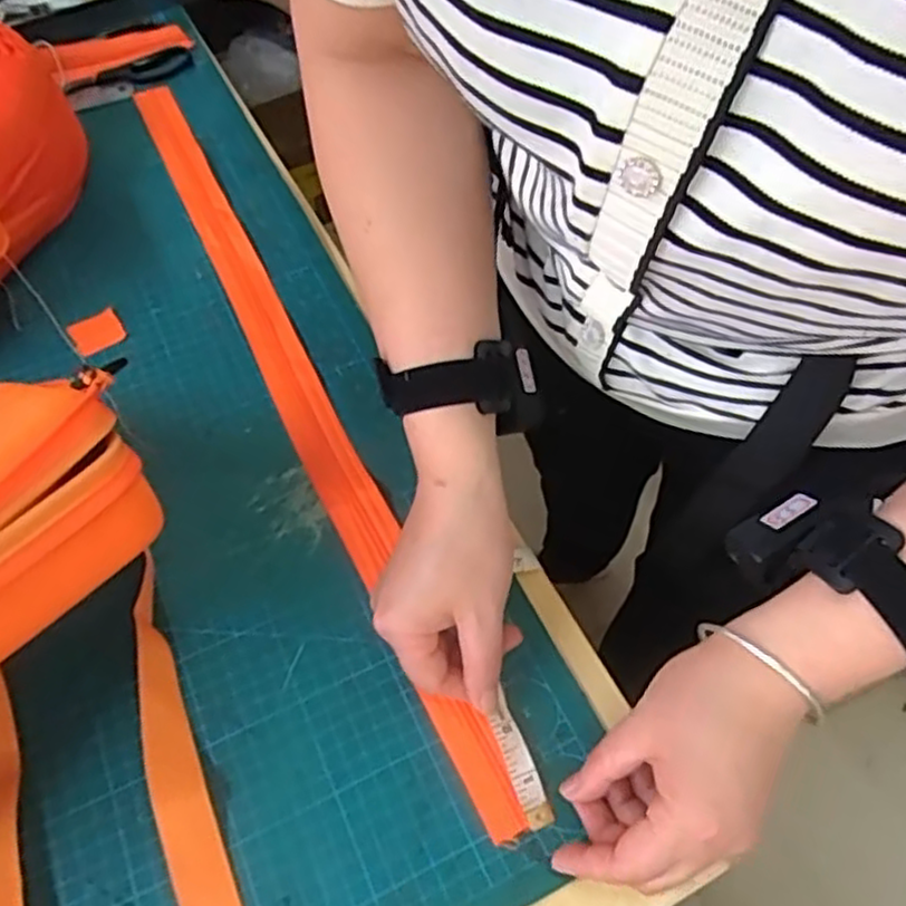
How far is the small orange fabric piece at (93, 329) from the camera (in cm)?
55.0
